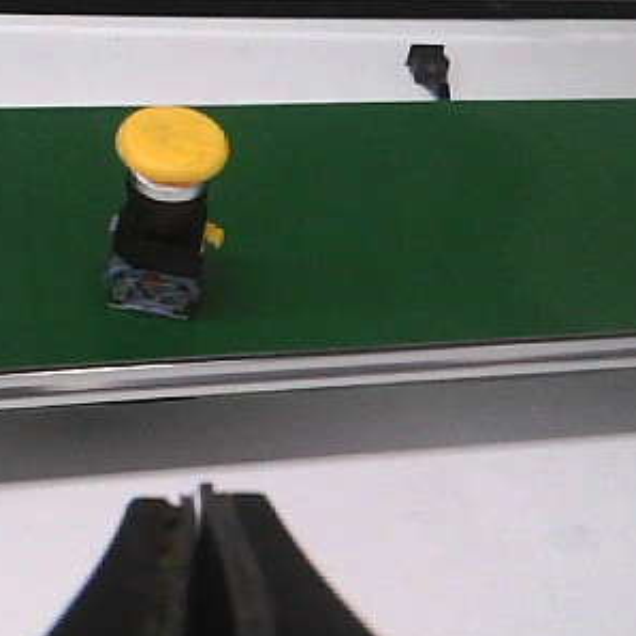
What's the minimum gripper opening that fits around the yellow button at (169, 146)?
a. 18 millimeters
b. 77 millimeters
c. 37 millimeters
c
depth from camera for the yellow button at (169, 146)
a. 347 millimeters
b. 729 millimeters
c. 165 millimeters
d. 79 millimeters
a
